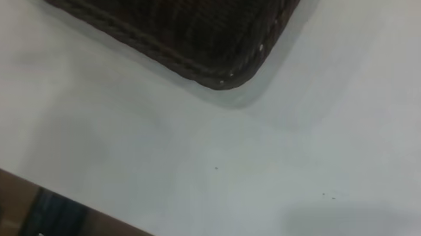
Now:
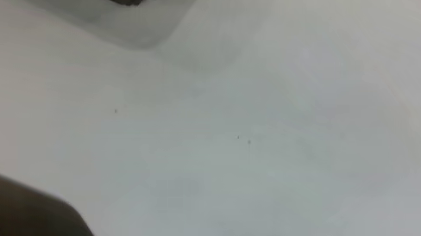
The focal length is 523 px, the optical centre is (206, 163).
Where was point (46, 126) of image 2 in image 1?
[158, 181]
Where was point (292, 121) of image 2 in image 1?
[374, 179]
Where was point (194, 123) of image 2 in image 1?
[284, 180]
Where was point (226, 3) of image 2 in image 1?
[316, 60]
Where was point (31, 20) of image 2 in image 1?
[142, 83]
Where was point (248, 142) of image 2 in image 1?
[333, 198]
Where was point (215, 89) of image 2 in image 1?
[303, 147]
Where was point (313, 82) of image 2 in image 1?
[397, 140]
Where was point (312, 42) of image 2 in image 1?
[399, 100]
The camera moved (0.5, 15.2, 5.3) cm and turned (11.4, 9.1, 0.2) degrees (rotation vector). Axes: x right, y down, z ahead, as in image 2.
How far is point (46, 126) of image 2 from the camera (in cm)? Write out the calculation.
In image 1: (158, 181)
Lens distortion: small
Without the rotation = (158, 181) rotated by (-11.4, -9.1, -0.2) degrees = (70, 290)
Parallax in y = 290 - 126 = 164 px
Pixels from centre = 290 - 163 = 127 px
Depth = (focal length · move down - pixels from centre · move ahead) / parallax = (523 · 15.2 - 127 · 5.3) / 164 = (7949.6 - 673.1) / 164 = 7276.5 / 164 = 44.4 cm
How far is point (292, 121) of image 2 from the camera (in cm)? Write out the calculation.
In image 1: (374, 179)
Lens distortion: small
Without the rotation = (374, 179) rotated by (-11.4, -9.1, -0.2) degrees = (289, 282)
Parallax in y = 282 - 121 = 161 px
Pixels from centre = 282 - 163 = 119 px
Depth = (focal length · move down - pixels from centre · move ahead) / parallax = (523 · 15.2 - 119 · 5.3) / 161 = (7949.6 - 630.7) / 161 = 7318.9 / 161 = 45.5 cm
